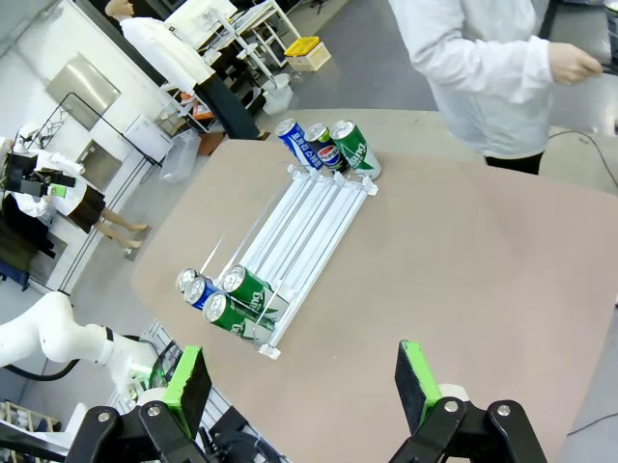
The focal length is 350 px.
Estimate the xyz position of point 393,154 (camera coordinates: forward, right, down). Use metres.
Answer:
(0.737, 0.196, -0.192)

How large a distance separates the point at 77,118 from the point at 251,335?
159.03 inches

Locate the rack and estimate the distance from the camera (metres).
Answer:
(310, 221), 0.752 metres

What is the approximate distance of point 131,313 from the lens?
2478mm

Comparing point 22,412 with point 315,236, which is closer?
point 315,236

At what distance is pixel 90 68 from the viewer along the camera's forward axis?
3.24 metres

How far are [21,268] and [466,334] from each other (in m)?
4.27

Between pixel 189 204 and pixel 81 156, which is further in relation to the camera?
pixel 81 156

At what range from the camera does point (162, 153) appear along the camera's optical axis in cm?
367.7

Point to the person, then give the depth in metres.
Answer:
(493, 57), 0.456 metres

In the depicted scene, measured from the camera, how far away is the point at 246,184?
3.444 feet

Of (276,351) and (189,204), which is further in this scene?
(189,204)

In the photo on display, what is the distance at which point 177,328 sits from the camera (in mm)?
952

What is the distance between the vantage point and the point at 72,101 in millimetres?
3214

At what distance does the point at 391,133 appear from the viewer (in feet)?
6.86

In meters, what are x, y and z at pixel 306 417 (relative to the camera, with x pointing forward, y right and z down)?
(0.568, 0.005, 0.307)

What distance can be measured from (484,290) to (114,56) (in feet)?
14.74

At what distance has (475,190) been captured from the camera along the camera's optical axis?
560 mm

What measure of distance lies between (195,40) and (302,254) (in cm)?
265.8
